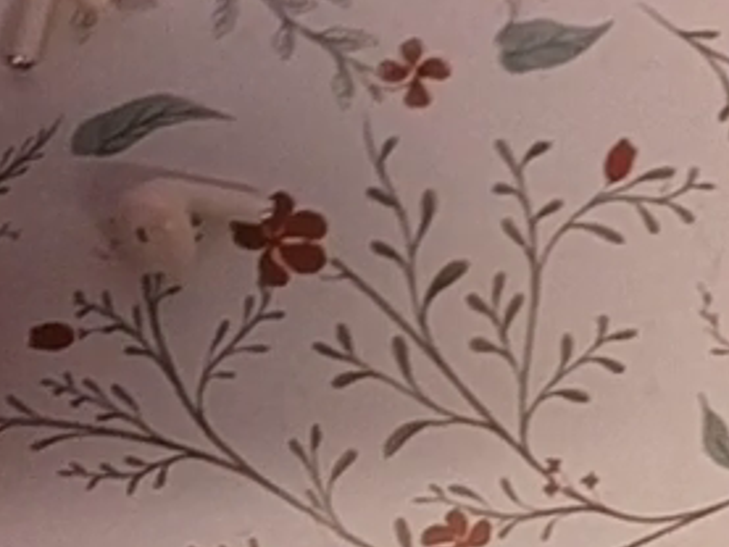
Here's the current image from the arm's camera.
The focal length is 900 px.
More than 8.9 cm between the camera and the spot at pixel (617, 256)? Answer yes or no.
yes
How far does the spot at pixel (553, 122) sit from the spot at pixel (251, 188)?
Looks like 7.1 cm.
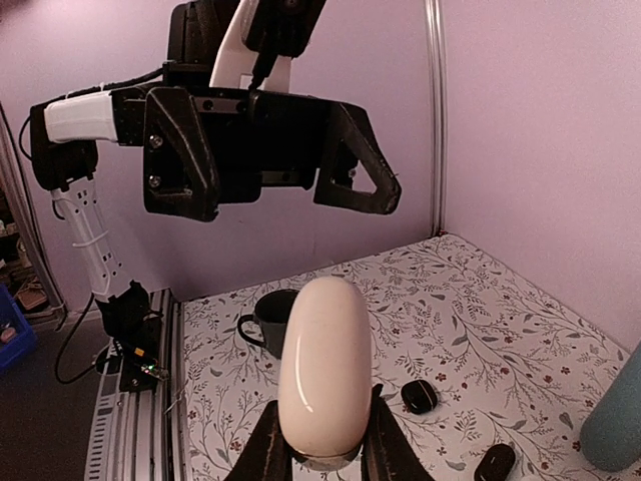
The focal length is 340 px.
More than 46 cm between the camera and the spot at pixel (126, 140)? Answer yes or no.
no
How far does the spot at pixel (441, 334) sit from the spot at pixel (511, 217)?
Looks like 32.1 cm.
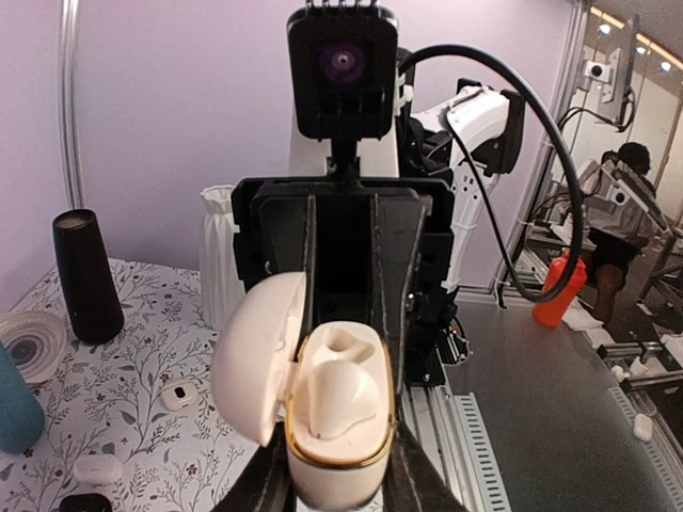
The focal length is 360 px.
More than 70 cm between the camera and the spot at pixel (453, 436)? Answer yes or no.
no
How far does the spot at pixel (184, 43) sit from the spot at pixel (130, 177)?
Looks like 31.0 cm.
